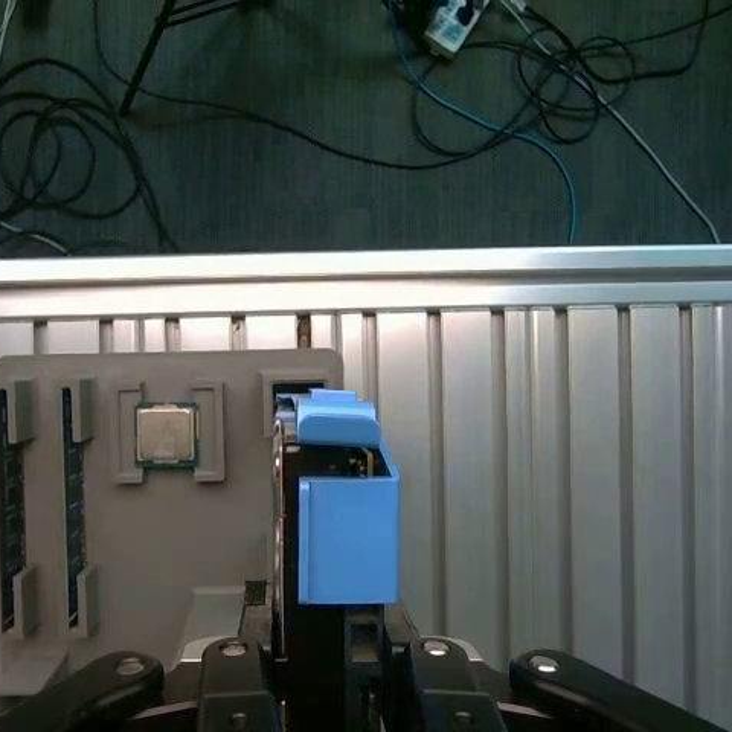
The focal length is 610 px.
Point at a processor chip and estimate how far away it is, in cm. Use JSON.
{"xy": [163, 426], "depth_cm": 34.5}
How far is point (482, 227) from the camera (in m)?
1.227
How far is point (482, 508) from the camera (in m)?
0.373
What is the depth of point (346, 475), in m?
0.120
